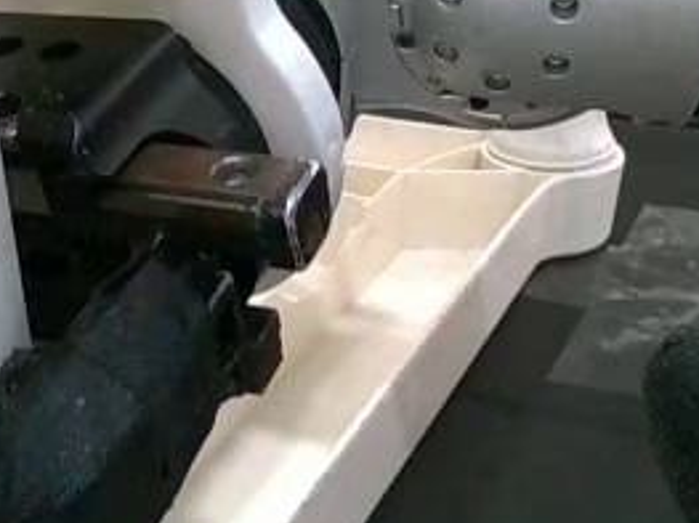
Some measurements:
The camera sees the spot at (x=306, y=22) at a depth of 19.8 centimetres.
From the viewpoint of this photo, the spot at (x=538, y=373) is 38.8 centimetres away.
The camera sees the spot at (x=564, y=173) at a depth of 44.6 centimetres.
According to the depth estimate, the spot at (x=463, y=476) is 33.2 centimetres from the camera.
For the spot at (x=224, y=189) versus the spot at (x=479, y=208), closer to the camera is the spot at (x=224, y=189).
